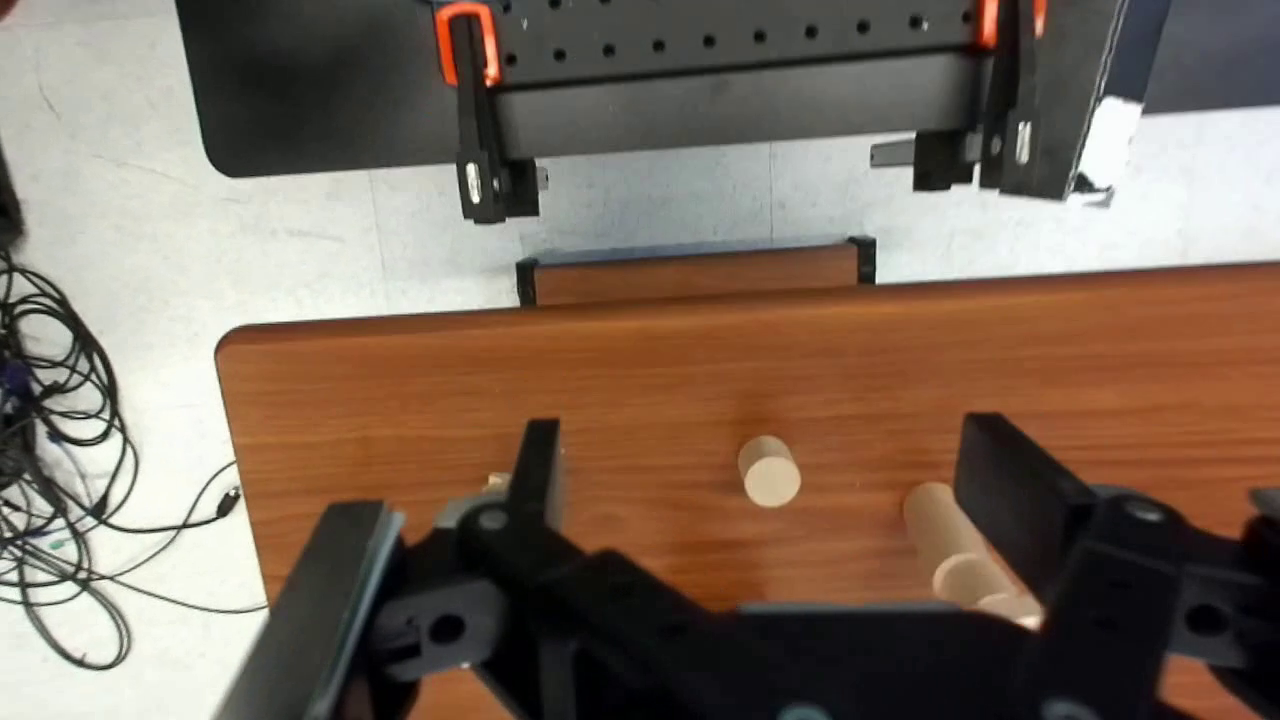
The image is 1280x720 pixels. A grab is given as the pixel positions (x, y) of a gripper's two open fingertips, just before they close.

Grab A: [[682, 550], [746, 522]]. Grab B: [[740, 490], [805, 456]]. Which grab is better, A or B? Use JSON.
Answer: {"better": "B", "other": "misses"}

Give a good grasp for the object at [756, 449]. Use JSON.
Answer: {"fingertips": [[723, 477], [810, 450]]}

